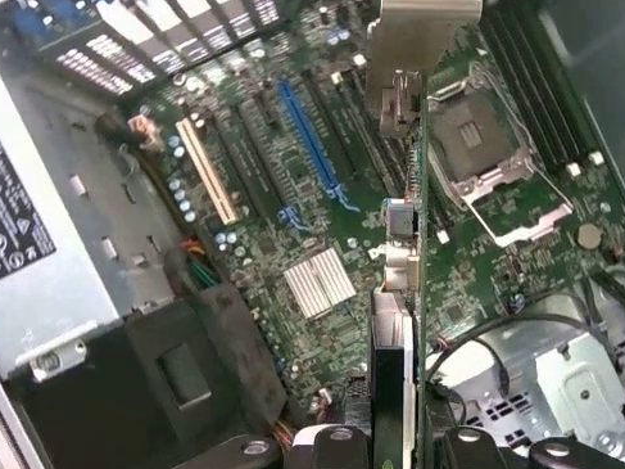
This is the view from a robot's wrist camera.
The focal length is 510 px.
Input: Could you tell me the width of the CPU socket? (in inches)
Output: 3.1 inches.
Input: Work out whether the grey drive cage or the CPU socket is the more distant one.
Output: The CPU socket.
